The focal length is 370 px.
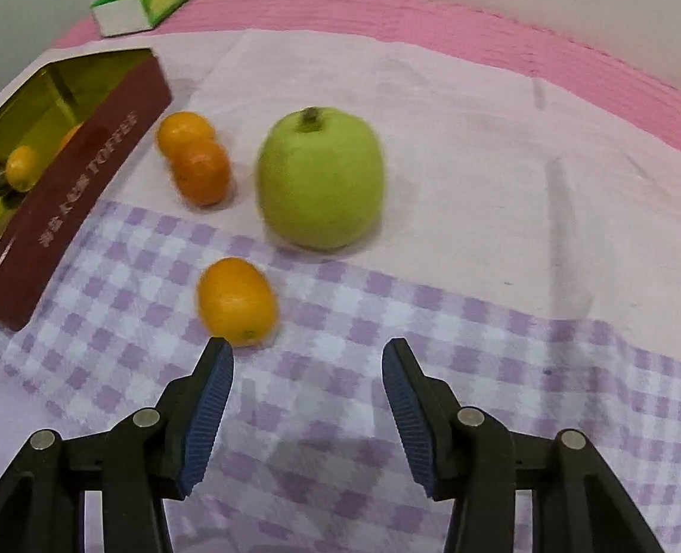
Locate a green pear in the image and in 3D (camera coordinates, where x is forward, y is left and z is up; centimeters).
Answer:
[319, 179], at (14.8, 0.8, 4.0)

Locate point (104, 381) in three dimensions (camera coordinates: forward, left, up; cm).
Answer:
(15.4, 11.8, -5.6)

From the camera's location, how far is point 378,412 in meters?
0.153

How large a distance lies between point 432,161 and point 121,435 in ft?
0.709

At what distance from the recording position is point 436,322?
17.2 centimetres

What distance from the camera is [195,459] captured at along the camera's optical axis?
0.072 metres

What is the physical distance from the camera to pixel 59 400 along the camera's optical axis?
14.6cm

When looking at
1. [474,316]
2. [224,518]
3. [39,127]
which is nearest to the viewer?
[224,518]

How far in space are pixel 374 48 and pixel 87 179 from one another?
0.262 meters

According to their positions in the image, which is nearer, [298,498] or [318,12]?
[298,498]

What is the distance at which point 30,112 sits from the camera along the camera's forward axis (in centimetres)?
24.4

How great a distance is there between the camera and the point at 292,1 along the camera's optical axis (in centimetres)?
34.5

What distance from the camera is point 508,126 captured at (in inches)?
9.31

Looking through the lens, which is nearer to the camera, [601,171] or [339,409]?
[339,409]

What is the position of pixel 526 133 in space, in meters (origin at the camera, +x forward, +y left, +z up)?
(0.233, -0.141, 0.102)

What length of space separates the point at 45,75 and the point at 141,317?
30.9cm

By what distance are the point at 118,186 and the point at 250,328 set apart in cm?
15.6

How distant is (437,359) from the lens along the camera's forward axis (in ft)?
0.537
